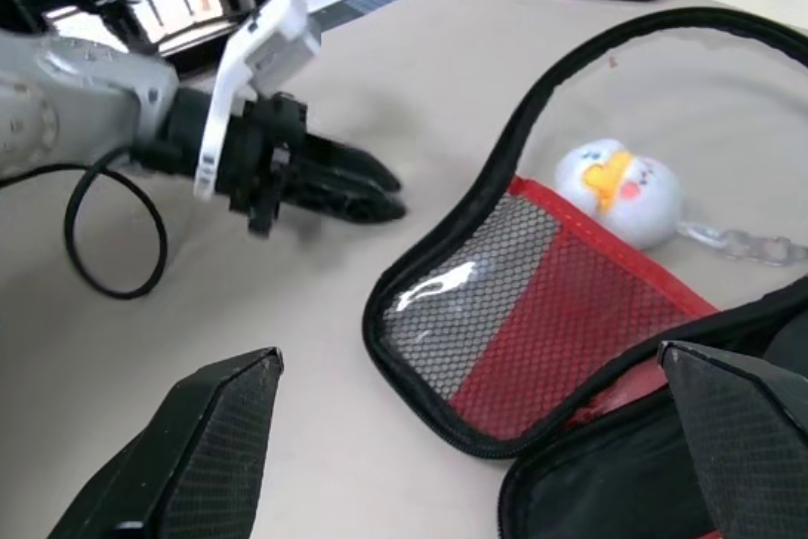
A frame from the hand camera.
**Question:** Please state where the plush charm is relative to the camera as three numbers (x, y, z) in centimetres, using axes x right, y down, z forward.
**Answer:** [10.5, -5.8, 27.8]

